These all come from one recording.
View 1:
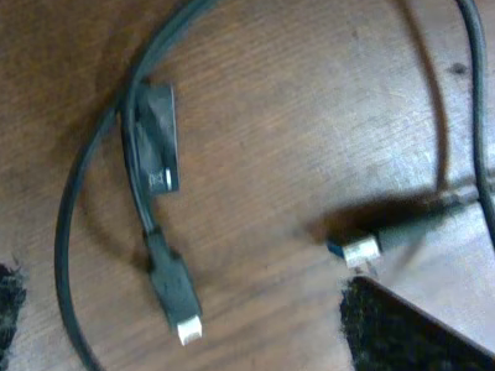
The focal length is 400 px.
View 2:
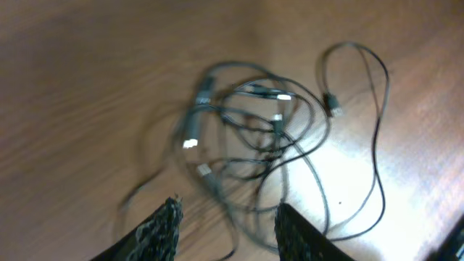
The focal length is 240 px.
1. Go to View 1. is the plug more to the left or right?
left
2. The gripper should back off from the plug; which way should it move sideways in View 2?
left
